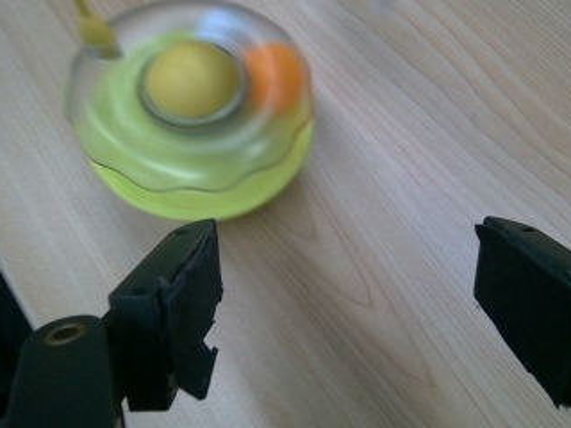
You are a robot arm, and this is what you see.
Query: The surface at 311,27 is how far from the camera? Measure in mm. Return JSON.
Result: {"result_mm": 209}
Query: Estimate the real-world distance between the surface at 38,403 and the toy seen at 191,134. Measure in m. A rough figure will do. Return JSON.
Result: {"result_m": 0.09}
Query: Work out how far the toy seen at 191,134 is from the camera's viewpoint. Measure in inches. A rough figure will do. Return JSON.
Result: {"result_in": 5}
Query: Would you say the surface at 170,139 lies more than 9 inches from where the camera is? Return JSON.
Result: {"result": false}
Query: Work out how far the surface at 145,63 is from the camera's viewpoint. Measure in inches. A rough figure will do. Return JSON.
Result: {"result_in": 5}
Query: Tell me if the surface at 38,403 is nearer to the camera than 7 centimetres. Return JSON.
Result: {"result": true}
